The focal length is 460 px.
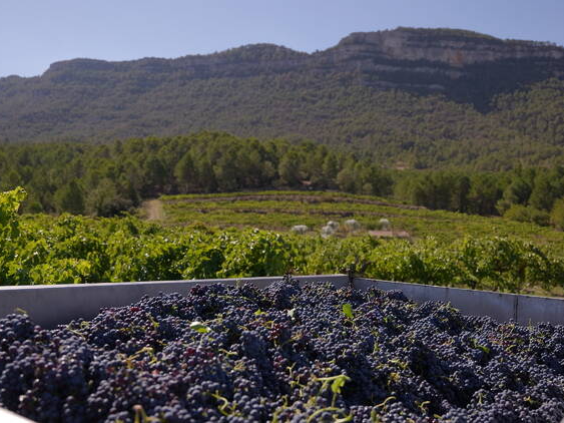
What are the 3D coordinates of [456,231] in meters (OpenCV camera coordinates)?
(18.20, 2.04, 48.55)

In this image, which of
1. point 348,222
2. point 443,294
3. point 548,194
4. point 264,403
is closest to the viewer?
point 264,403

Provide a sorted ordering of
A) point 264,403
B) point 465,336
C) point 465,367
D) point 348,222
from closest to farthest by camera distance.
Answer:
point 264,403
point 465,367
point 465,336
point 348,222

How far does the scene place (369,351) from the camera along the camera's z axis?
2.39 m

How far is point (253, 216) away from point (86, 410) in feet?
164

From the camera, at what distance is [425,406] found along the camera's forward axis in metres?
2.08

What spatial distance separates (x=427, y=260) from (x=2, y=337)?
30.9 ft

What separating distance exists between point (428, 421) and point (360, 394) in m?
0.29

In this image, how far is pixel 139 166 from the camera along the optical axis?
69.9 meters

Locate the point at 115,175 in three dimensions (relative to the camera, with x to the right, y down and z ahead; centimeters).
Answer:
(-2331, -498, 6510)

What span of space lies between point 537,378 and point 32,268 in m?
4.48

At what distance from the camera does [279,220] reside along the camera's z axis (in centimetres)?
5016

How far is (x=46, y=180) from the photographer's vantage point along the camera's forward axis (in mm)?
58905

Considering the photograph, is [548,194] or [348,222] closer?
[348,222]

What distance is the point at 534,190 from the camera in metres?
70.2

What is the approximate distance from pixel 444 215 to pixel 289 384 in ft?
201

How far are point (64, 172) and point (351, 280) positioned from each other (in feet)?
233

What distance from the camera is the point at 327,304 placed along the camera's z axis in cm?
314

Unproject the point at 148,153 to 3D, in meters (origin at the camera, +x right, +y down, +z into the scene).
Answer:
(-22.46, -9.70, 78.29)

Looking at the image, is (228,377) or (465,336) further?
(465,336)

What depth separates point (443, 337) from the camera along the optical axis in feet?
9.40

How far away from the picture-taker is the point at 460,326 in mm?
3410

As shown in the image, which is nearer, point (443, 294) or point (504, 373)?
point (504, 373)
